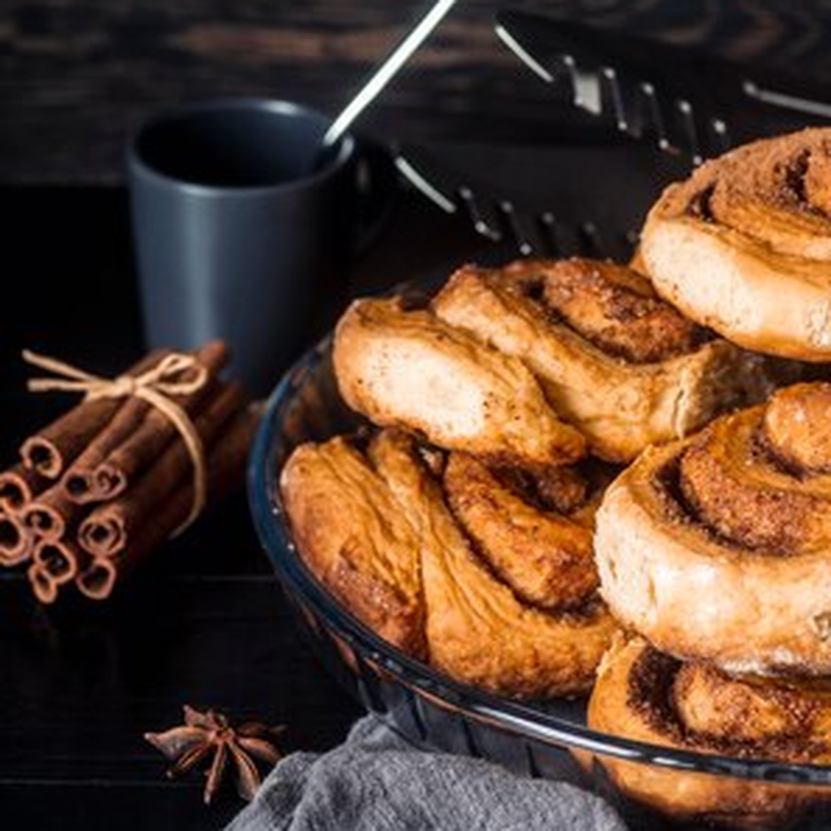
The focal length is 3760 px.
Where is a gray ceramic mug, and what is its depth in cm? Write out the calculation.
Location: (250, 228)
Edge pixels: (233, 370), (275, 102)
Span in the image = √((275 - 233)² + (370 - 102)²) = 271 px
Actual span ≈ 7.7 cm
Depth = focal length × actual span / span in the image = 3760 × 7.7 / 271 = 106.8 cm
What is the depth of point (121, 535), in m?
0.953
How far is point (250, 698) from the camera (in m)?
0.925
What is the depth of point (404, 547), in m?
0.887
